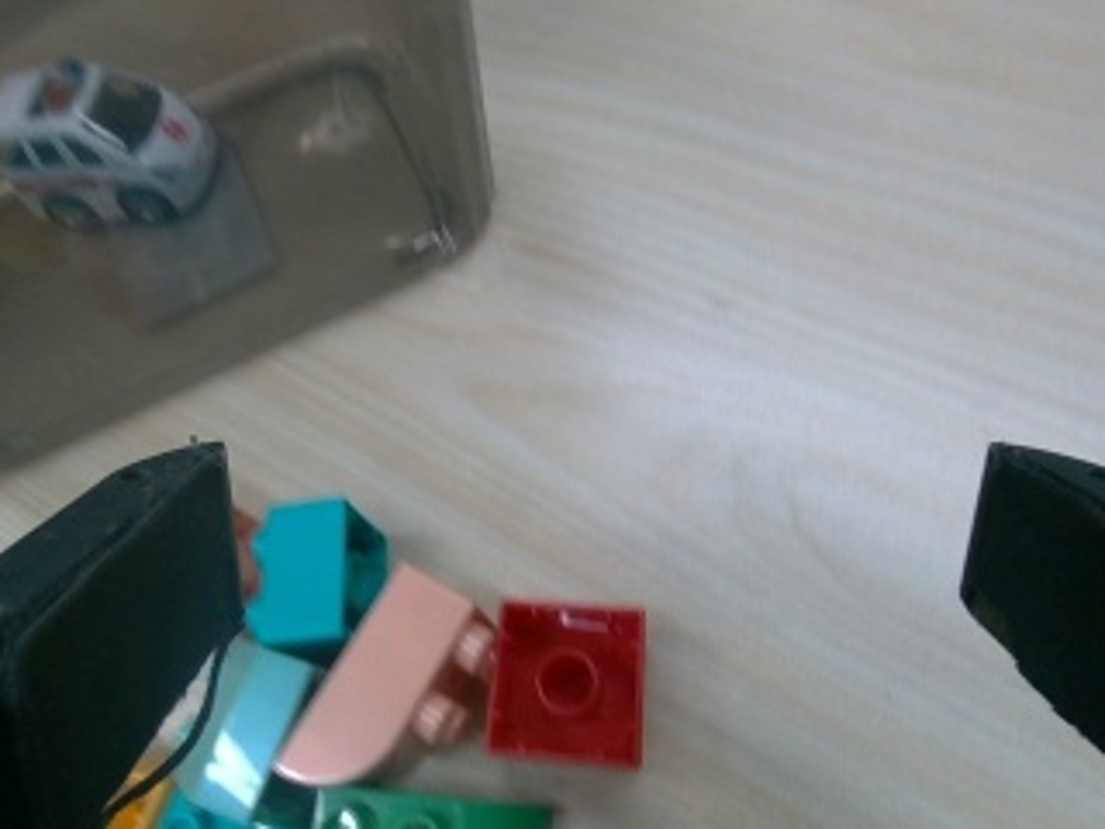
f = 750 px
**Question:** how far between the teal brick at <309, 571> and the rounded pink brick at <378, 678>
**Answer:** Around 29 mm.

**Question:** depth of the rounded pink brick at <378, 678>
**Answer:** Around 153 mm.

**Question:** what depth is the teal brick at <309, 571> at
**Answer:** Around 165 mm.

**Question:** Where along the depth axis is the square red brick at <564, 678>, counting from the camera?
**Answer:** Around 159 mm.

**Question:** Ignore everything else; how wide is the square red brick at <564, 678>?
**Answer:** Around 31 mm.

